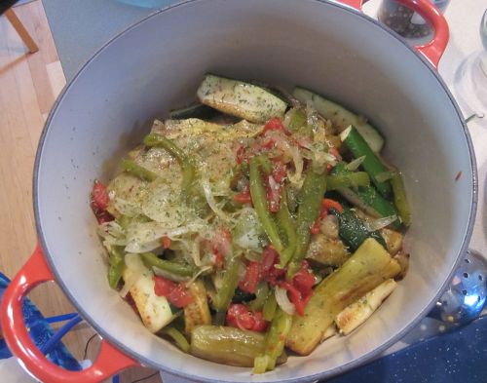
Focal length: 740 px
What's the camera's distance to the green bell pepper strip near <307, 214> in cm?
roughly 49.6 centimeters
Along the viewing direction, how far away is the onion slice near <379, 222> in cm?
roughly 51.8 centimeters
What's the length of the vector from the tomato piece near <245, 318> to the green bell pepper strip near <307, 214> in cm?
roughly 8.0 centimeters
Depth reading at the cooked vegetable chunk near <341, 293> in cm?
roughly 48.6 centimeters
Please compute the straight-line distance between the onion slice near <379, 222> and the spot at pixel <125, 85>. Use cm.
roughly 20.2 centimeters
